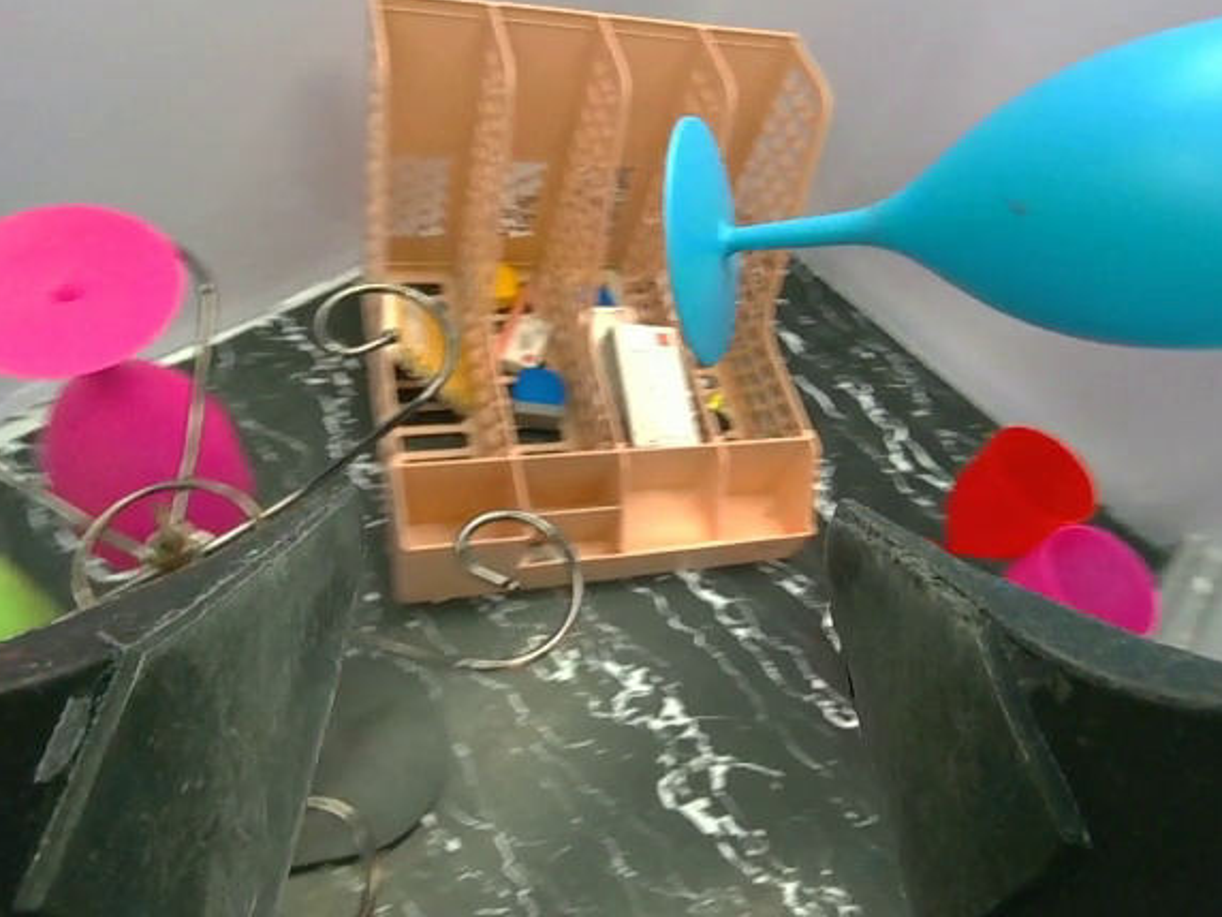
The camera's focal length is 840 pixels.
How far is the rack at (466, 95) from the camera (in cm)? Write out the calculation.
Real size: about 41.2 cm
Edge pixels: (591, 579), (600, 14)
Size in pixels = sqrt((600 - 591)^2 + (579 - 14)^2) = 565 px
Distance = focal length * real size / size in pixels = 840 * 41.2 / 565 = 61.3 cm
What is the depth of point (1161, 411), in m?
0.791
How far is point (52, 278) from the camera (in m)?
0.284
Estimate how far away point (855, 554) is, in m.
0.130
